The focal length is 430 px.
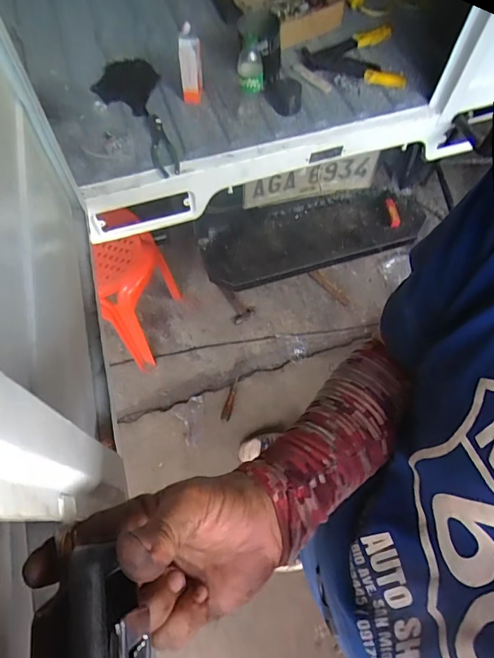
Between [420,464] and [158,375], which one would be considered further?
[158,375]

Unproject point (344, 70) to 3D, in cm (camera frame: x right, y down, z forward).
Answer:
(23.5, -62.1, 103.8)

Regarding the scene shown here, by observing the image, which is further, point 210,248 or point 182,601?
point 210,248

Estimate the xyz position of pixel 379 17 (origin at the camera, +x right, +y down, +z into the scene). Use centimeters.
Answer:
(34.9, -82.2, 114.1)

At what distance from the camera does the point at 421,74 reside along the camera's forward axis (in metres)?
1.021

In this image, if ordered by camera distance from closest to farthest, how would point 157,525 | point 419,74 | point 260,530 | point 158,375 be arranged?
1. point 157,525
2. point 260,530
3. point 419,74
4. point 158,375

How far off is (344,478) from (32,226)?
91.8 centimetres

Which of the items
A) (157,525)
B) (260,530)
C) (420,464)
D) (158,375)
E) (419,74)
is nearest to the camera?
(157,525)

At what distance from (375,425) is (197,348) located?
118.6 centimetres

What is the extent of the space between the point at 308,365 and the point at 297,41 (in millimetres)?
906

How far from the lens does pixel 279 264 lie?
3.829ft

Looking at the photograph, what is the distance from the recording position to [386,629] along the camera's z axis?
0.996 feet

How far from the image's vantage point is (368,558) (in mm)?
326

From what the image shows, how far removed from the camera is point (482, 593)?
25.1cm

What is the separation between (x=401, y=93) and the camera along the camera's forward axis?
1.021m

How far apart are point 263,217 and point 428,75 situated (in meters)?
0.520

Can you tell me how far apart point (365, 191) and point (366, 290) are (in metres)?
0.423

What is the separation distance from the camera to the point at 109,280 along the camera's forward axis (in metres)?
1.118

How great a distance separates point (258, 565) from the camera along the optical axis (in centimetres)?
25.6

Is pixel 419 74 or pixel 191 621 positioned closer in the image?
pixel 191 621

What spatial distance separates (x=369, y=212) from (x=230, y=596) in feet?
3.780

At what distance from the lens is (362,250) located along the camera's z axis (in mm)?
1202

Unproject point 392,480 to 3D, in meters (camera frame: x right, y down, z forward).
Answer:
(0.112, 0.117, 0.333)
